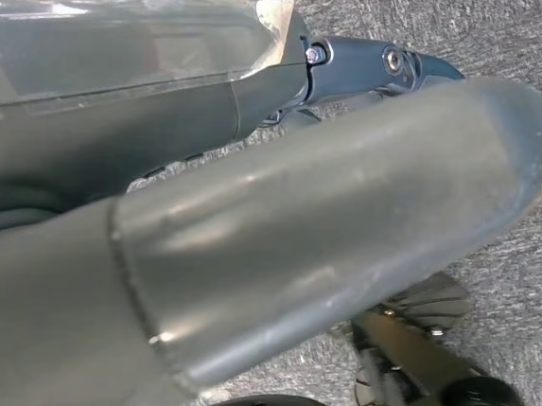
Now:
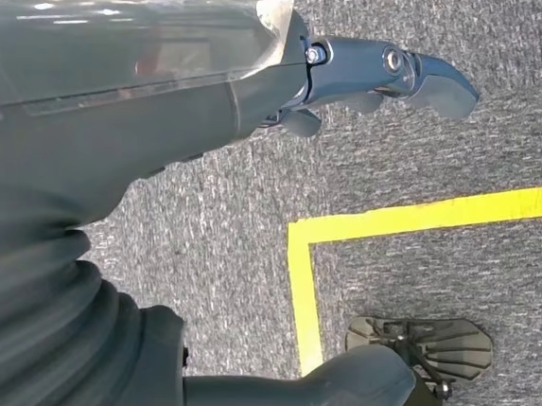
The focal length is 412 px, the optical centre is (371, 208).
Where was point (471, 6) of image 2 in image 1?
out of view
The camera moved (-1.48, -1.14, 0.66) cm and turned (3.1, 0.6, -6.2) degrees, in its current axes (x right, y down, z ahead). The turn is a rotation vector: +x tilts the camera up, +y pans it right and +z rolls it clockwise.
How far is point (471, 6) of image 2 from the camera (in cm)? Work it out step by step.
Same point in image 1: out of view, so can't triangulate
Depth by eye ~ 42.9 cm
